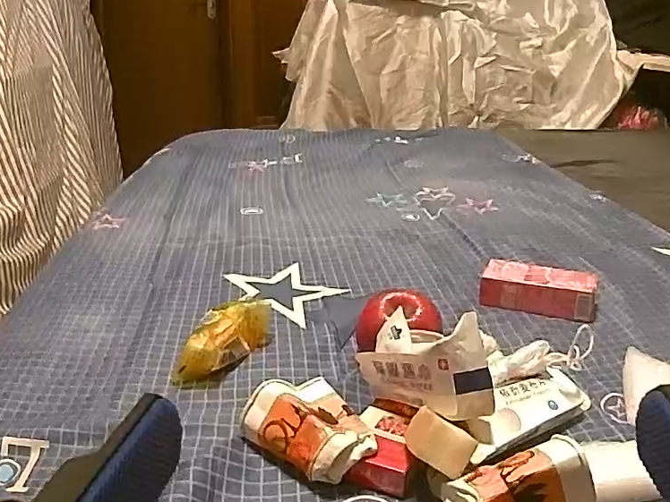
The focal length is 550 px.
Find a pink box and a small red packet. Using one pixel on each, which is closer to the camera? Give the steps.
Pink box: pixel (538, 286), depth ≈ 58.1 cm
Small red packet: pixel (383, 461), depth ≈ 33.2 cm
Depths: 33.2 < 58.1
Closer: small red packet
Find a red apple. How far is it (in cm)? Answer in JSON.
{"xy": [400, 313], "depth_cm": 43.6}
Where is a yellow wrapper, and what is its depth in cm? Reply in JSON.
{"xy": [221, 340], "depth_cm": 44.7}
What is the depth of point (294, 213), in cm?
83.0
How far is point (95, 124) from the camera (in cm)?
184.4
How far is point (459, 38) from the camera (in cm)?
165.4
